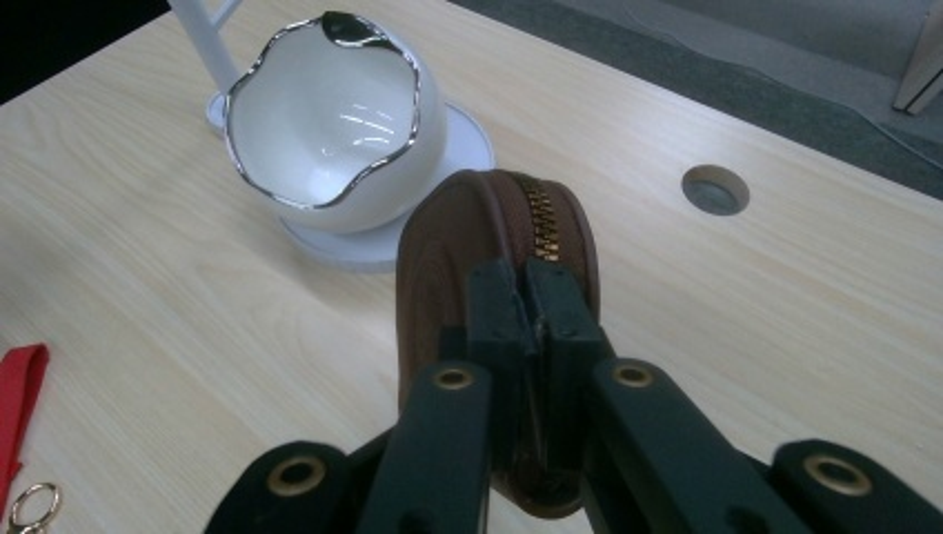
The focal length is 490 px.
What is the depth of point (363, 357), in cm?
30.0
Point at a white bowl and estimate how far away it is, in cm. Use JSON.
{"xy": [334, 107], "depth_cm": 33.7}
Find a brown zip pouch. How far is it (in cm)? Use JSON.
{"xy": [499, 214], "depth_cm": 12.8}
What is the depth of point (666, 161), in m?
0.381
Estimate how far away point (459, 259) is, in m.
0.148
